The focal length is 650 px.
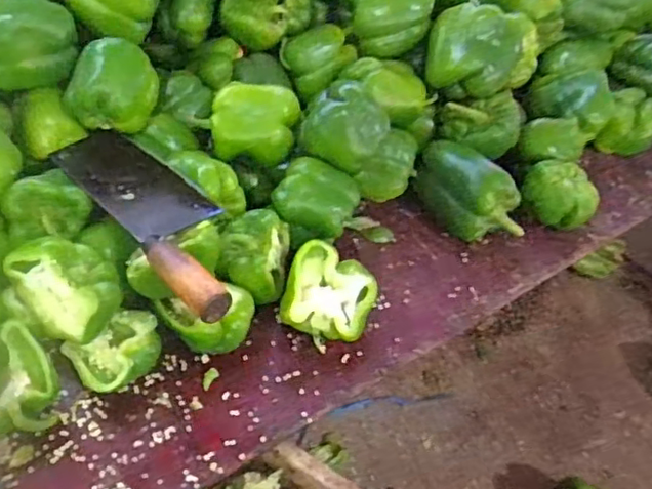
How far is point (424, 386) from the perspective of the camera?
1.041 metres

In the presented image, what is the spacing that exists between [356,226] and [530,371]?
1.586ft

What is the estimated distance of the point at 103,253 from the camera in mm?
618

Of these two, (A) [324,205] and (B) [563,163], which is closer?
(A) [324,205]

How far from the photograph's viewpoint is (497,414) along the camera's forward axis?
3.386 ft

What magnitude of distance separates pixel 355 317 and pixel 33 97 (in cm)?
41.8

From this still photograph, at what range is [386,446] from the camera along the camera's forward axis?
94.0 cm

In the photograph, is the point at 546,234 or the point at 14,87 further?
the point at 546,234

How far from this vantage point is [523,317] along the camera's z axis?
1.167 meters

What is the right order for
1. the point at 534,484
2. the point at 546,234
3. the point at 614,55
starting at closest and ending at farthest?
the point at 546,234 → the point at 534,484 → the point at 614,55

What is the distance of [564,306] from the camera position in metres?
1.209

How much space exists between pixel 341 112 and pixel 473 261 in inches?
9.16

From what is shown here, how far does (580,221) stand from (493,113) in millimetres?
167

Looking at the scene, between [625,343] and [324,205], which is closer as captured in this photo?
[324,205]

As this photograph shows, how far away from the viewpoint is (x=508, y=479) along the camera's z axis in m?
0.950

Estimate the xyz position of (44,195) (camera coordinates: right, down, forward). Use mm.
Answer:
(-277, -49, 617)

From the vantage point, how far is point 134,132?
2.263ft

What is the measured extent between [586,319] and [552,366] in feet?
0.406

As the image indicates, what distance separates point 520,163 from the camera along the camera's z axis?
0.869 meters

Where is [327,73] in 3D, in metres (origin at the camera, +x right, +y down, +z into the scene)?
(0.000, -0.205, 0.801)

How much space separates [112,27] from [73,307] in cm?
33.4

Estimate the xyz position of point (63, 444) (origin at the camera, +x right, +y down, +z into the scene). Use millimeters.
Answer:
(-231, 176, 544)

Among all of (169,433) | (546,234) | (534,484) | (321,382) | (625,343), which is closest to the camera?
(169,433)
